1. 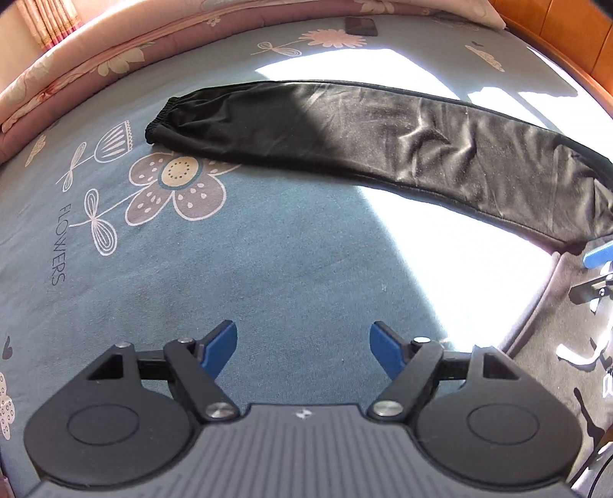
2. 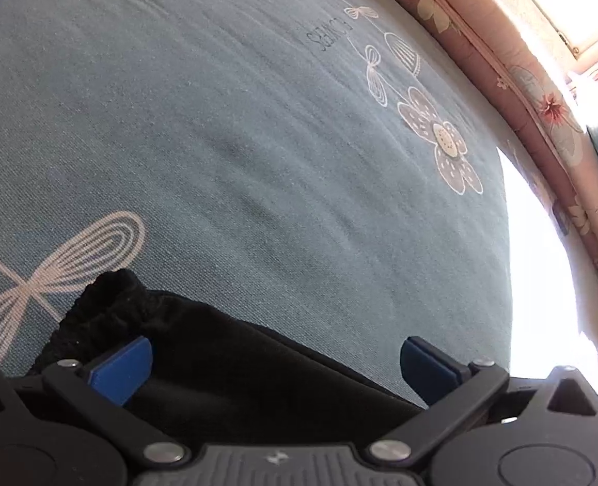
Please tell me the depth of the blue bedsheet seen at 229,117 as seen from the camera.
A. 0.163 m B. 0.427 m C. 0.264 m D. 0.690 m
C

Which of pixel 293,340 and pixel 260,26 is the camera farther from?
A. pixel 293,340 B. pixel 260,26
B

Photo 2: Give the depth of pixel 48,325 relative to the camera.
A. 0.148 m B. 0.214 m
A

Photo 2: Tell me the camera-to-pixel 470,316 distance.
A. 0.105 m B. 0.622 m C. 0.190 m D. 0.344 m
D

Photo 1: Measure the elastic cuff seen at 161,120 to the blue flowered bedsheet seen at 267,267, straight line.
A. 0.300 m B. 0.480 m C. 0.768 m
A

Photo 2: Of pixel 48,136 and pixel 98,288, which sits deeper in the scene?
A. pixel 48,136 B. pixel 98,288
A

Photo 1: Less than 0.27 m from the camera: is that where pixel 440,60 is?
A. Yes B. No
B

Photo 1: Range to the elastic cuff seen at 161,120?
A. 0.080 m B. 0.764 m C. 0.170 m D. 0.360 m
D

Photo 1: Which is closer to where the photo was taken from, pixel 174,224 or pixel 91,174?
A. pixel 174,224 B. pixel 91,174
A

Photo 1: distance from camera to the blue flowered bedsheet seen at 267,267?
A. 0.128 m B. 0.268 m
B

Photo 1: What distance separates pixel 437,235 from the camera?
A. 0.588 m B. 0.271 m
B

